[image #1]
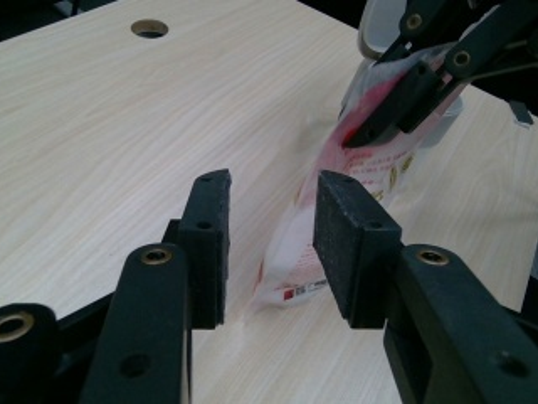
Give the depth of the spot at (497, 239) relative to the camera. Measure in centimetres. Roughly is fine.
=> 36 cm
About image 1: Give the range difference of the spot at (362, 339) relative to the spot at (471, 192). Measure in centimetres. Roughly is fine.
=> -12 cm
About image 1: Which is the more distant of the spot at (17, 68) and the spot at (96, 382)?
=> The spot at (17, 68)
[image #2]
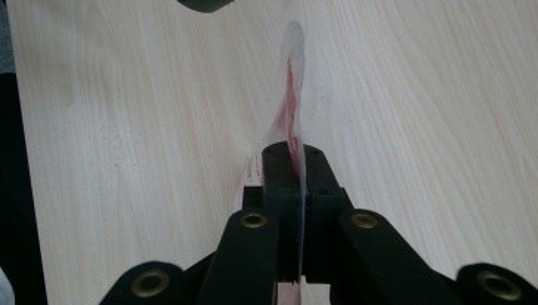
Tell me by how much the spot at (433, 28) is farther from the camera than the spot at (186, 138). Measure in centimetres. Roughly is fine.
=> 5 cm
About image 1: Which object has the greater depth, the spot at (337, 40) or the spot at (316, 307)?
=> The spot at (337, 40)
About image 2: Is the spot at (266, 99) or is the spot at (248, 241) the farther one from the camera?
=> The spot at (266, 99)
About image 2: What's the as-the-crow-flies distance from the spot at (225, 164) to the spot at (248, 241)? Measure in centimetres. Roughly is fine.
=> 21 cm
